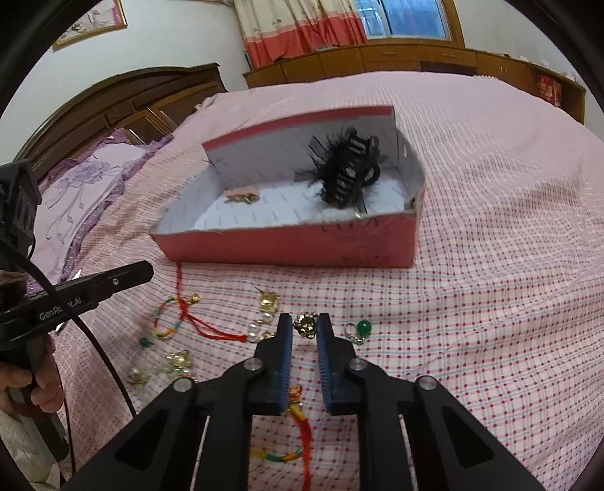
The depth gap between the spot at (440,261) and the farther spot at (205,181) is 15.7 cm.
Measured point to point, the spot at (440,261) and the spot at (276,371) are 14.3 cm apart.
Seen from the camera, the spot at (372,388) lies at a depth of 6.5 cm.
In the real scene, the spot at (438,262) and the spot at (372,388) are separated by 12.6 cm, point to point.
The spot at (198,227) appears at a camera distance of 28.8 cm.
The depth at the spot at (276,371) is 7.8 cm.
